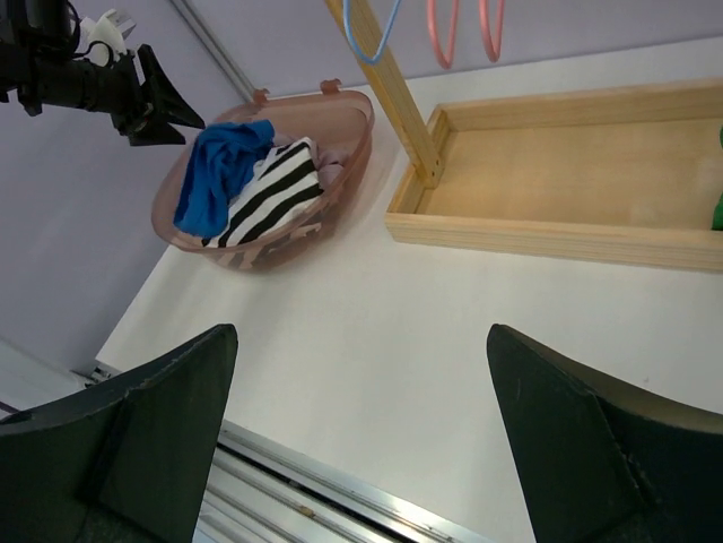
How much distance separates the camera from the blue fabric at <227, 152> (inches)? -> About 28.3 inches from the camera.
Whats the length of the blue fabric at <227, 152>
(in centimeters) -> Estimated 20.5 centimeters.
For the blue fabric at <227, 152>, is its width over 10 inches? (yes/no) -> No
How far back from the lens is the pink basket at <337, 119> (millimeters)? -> Roughly 770 millimeters.
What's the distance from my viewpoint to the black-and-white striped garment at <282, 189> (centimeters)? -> Depth: 68.3 centimeters.
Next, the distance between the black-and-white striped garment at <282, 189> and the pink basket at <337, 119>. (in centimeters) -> Just about 18.2 centimeters.
